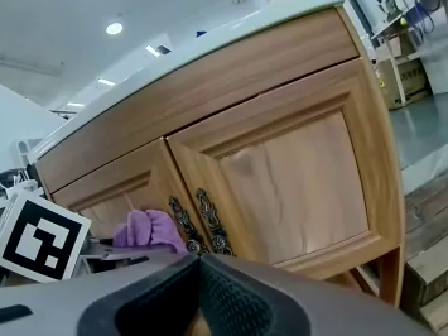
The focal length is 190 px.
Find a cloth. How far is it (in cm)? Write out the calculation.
Pixel: (152, 226)
Edges: (119, 226), (178, 232)
Apparent span = √((178 - 119)² + (232 - 226)²) = 59 px
Actual span ≈ 8.2 cm
Distance from the camera = focal length · actual span / apparent span = 190 · 8.2 / 59 = 26.4 cm
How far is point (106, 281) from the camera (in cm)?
7.0
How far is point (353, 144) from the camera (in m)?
0.207
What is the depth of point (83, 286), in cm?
6.3
